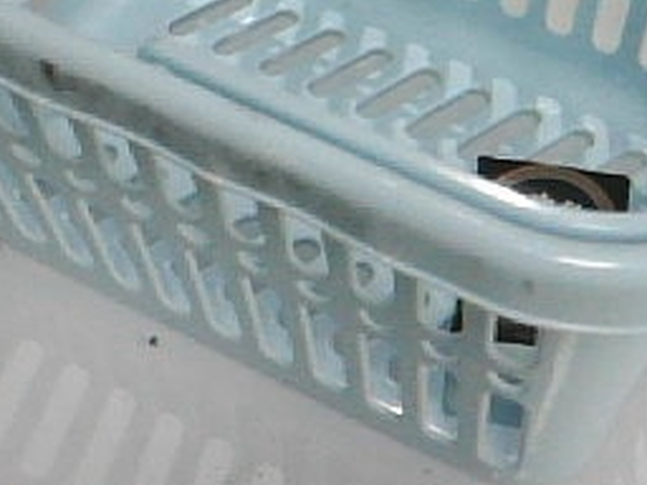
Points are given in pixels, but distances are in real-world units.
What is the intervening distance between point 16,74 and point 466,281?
0.354ft

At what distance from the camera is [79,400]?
0.422 meters

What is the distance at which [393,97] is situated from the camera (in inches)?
19.09

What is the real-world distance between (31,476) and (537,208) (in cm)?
23.6

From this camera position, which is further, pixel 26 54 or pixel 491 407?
pixel 491 407

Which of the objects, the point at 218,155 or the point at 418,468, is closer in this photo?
the point at 218,155

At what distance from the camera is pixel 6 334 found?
43.8 centimetres

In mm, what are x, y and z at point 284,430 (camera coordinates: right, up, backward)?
(-13, -62, -412)

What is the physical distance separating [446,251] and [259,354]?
0.179 meters

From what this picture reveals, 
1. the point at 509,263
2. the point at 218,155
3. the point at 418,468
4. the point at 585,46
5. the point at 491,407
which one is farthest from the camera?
the point at 585,46

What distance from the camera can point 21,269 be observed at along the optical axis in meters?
0.452

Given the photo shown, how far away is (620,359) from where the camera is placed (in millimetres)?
302

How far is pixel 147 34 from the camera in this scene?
508mm

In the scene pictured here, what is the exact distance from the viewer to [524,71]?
48.4cm

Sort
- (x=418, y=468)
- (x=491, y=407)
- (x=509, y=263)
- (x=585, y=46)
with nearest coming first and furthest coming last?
1. (x=509, y=263)
2. (x=491, y=407)
3. (x=418, y=468)
4. (x=585, y=46)

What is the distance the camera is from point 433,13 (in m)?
0.495

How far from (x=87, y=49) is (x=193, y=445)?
0.187m

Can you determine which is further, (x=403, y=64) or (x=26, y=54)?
(x=403, y=64)

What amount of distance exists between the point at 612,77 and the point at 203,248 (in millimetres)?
196

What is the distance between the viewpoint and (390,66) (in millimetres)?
494

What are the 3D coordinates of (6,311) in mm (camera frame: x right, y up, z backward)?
(-111, -24, -442)

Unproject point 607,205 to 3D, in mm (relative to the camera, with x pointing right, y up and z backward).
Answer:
(96, 12, -416)

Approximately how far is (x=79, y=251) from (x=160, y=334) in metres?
0.041
